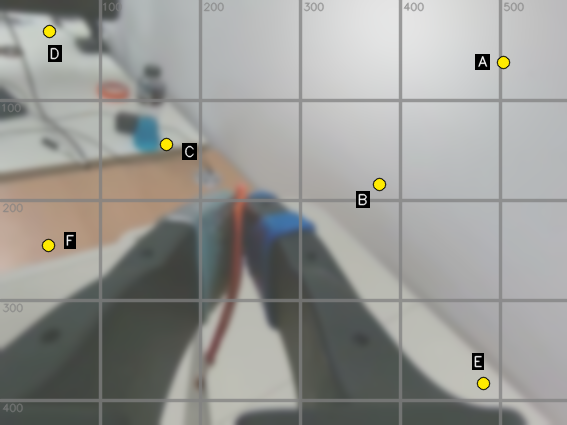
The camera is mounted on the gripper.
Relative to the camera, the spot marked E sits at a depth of 55 cm.
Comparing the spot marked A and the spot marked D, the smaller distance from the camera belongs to the spot marked A.
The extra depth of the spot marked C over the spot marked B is 34 cm.
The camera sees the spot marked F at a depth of 79 cm.
